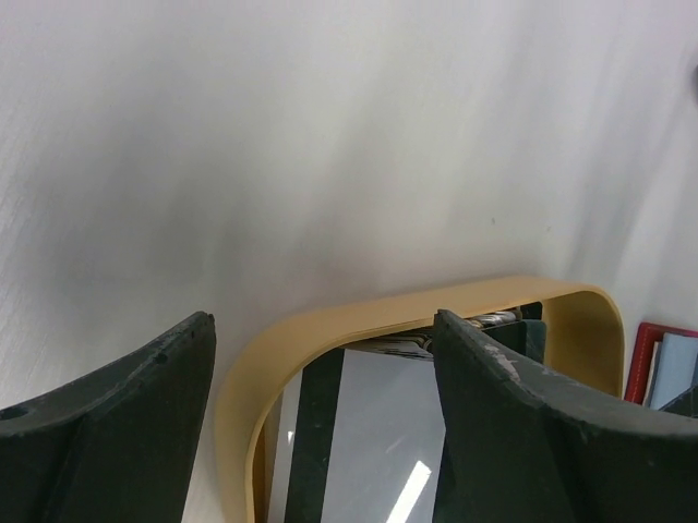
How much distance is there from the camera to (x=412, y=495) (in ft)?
0.56

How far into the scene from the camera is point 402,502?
169 mm

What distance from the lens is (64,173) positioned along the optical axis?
13.6cm

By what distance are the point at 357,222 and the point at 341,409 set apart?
0.245 feet

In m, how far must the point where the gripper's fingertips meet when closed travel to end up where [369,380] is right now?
0.03

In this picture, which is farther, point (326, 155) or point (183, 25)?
point (326, 155)

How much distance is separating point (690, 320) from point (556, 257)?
17.1cm

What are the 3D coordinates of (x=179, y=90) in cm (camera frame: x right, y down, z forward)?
(-5.5, -5.6, 15.1)

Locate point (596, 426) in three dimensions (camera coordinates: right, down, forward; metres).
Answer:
(0.032, 0.022, 0.063)

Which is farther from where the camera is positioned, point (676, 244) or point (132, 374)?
point (676, 244)

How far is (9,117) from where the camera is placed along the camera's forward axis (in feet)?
0.42

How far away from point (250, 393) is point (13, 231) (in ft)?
0.28

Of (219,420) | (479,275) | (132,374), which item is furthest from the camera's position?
(479,275)

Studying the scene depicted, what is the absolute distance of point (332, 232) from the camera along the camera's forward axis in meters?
0.19

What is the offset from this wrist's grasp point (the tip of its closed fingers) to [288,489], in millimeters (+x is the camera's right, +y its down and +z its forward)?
(-12, 57, 7)

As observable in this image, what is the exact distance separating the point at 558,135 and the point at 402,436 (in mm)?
181

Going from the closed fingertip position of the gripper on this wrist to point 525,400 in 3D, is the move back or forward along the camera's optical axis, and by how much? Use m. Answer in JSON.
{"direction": "back", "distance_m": 0.068}

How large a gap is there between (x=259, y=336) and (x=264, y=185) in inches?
2.19

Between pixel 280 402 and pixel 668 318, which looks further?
pixel 668 318

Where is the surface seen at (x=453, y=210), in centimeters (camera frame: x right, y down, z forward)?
(4.8, -2.3, 22.0)

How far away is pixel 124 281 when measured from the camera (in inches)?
5.84

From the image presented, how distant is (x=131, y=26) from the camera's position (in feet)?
0.46

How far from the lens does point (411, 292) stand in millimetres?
212

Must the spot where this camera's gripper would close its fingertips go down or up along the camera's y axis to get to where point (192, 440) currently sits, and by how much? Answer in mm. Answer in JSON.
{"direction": "down", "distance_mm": 27}

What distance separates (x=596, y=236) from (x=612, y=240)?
0.02 metres

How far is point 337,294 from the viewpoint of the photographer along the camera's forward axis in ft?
0.63

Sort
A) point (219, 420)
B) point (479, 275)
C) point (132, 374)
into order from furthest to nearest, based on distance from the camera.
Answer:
point (479, 275) > point (219, 420) > point (132, 374)
